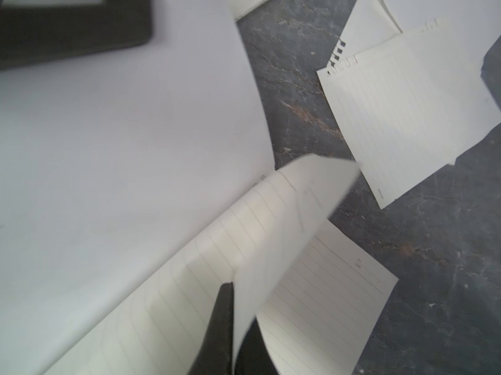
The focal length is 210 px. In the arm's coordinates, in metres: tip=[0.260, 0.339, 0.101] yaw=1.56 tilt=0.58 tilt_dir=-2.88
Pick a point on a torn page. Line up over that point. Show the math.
Torn page: pixel (409, 116)
Where the gripper would land: (252, 253)
Error right in the picture ~ 0.129 m
Error up in the picture ~ 0.109 m
Picture right, in the arm's axes = (cos(yaw), sin(yaw)) = (cos(1.56), sin(1.56)) = (0.011, 1.000)
Picture up, in the arm's axes = (-sin(yaw), cos(yaw)) = (-1.000, 0.011)
Move = error right * picture right + error up * picture up = 0.129 * (0.011, 1.000) + 0.109 * (-1.000, 0.011) = (-0.108, 0.130) m
Goal = tip + move = (0.260, 0.339) + (-0.108, 0.130) = (0.152, 0.469) m
Length of the move = sqrt((-0.108)**2 + 0.130**2) = 0.169 m
Lined up before moving (within 0.02 m)? 0.169 >= 0.02, so no
